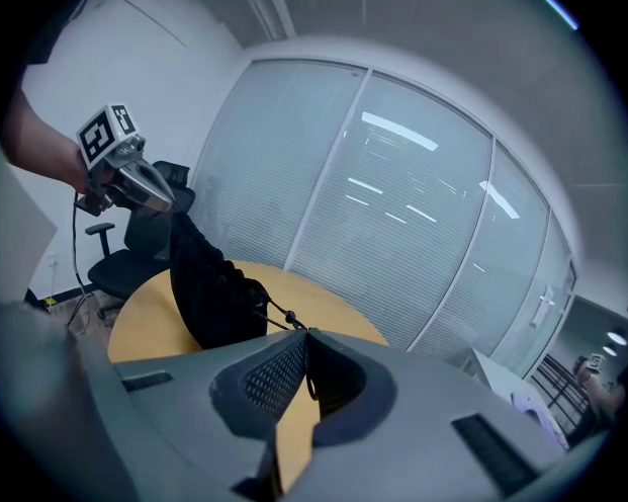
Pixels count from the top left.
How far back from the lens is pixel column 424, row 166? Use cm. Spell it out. Seventy-seven centimetres.
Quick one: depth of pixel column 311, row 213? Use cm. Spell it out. Ninety-three centimetres.
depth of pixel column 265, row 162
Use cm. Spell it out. Ninety-four centimetres.
